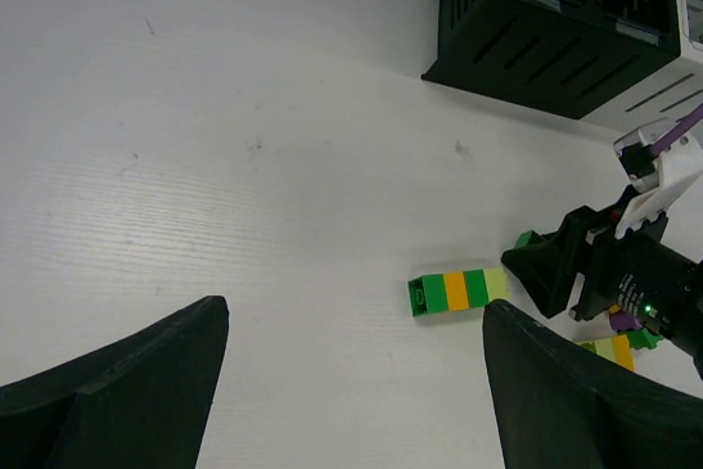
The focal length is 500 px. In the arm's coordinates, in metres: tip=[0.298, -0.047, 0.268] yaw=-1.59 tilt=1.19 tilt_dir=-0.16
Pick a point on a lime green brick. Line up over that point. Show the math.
Lime green brick: at (476, 284)
Where the gripper would land: (248, 358)
Error right in the picture ≈ 0.179 m
Error up in the picture ≈ 0.065 m
Picture right, in the arm's axes = (cos(yaw), sin(yaw)) = (cos(-1.59), sin(-1.59)) = (-0.019, -1.000)
Picture up, in the arm's axes = (-sin(yaw), cos(yaw)) = (1.000, -0.019)
Move = error right × picture right + error up × picture up = 0.179 × (-0.019, -1.000) + 0.065 × (1.000, -0.019) = (0.062, -0.180) m
Goal = tip + move = (0.298, -0.047) + (0.062, -0.180) = (0.360, -0.227) m
Distance to move = √(0.062² + (-0.180)²) = 0.190 m
Lined up to begin with (within 0.02 m)? 0.190 ≥ 0.02, so no
